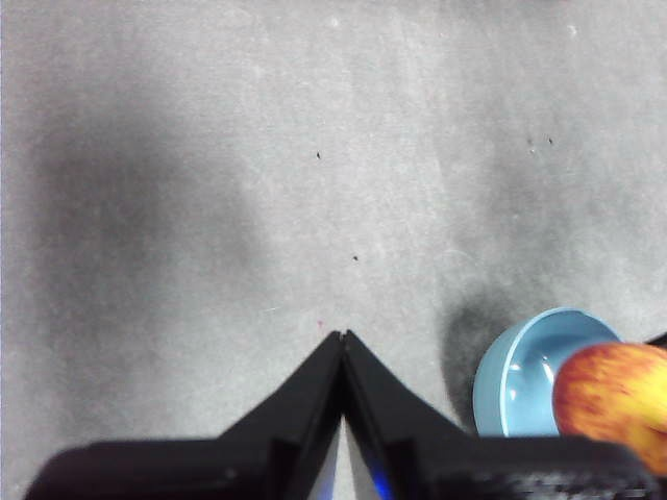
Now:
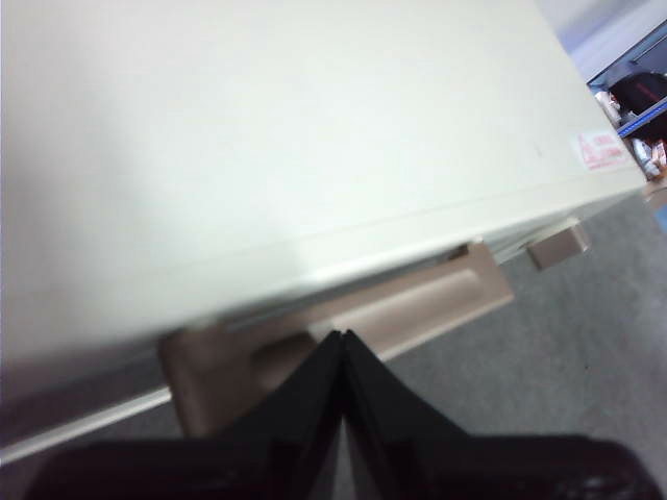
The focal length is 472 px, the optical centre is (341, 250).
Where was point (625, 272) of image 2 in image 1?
out of view
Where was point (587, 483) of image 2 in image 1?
on the gripper
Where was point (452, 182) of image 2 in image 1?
out of view
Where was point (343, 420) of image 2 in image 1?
on the gripper
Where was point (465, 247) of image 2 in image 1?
out of view
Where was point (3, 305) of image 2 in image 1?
out of view
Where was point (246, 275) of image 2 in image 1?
out of view
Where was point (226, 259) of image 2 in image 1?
out of view
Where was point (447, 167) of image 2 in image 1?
out of view
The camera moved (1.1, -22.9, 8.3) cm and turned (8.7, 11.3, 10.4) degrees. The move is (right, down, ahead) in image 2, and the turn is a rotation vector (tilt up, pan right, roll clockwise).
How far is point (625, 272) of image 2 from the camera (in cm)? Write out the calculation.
Same point in image 1: out of view, so can't triangulate
Depth ≈ 64.3 cm
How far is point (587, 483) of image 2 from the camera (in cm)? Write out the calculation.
Same point in image 1: it moves with the camera, so can't triangulate
Depth ≈ 5.2 cm
